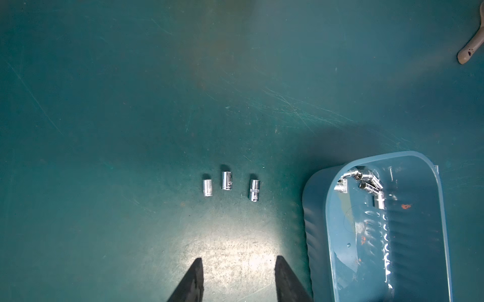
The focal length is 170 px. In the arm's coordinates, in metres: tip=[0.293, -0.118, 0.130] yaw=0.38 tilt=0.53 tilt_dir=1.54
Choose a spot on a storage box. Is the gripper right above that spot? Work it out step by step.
Storage box: pixel (314, 222)
Where the gripper would land: (218, 202)
Error right in the picture ≈ 0.106 m
Error up in the picture ≈ -0.019 m
Picture right, in the arm's axes = (cos(yaw), sin(yaw)) = (cos(0.38), sin(0.38)) = (0.929, 0.371)
Picture up, in the arm's axes = (-sin(yaw), cos(yaw)) = (-0.371, 0.929)
Move = error right × picture right + error up × picture up = 0.106 × (0.929, 0.371) + (-0.019) × (-0.371, 0.929) = (0.106, 0.022) m
Target = tip + move = (0.293, -0.118) + (0.106, 0.022) = (0.399, -0.096) m
Distance to move = √(0.106² + 0.022²) = 0.108 m
Lined up (within 0.02 m)? 0.108 ≥ 0.02, so no
